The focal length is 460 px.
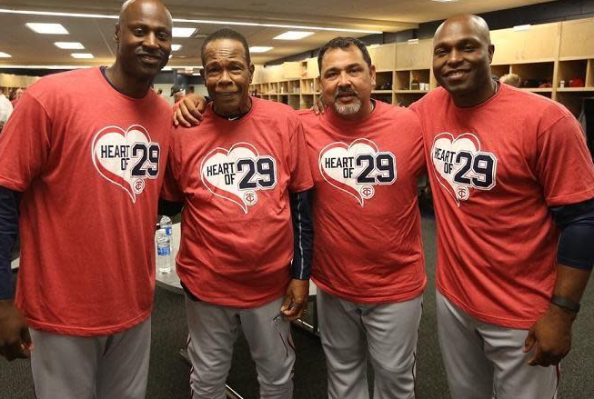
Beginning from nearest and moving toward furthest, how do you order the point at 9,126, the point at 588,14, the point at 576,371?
1. the point at 9,126
2. the point at 576,371
3. the point at 588,14

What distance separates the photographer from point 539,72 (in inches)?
218

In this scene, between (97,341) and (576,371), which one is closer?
(97,341)

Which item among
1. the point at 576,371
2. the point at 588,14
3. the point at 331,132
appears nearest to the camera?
the point at 331,132

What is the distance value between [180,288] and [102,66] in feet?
3.51

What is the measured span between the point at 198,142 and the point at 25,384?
1819 millimetres

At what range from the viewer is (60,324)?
50.8 inches

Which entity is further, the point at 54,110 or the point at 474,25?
the point at 474,25

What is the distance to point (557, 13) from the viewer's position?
6617 mm

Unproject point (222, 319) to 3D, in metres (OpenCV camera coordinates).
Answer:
(-0.27, 0.44, 1.65)

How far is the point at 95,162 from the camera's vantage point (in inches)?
50.4

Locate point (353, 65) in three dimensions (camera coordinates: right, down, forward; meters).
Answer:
(0.21, -0.50, 1.71)

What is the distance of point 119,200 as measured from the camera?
52.1 inches

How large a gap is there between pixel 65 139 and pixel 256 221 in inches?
25.4

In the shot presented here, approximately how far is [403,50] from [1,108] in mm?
9281

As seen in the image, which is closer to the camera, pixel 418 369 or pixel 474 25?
pixel 474 25

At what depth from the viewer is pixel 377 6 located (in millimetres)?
7342

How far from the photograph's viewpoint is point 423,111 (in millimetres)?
1743

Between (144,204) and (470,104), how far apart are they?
43.4 inches

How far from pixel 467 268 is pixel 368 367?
1275 mm

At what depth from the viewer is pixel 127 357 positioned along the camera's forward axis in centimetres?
146

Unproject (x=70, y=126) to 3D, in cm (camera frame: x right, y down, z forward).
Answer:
(-63, -20, 125)

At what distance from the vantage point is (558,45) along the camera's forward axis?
4941mm
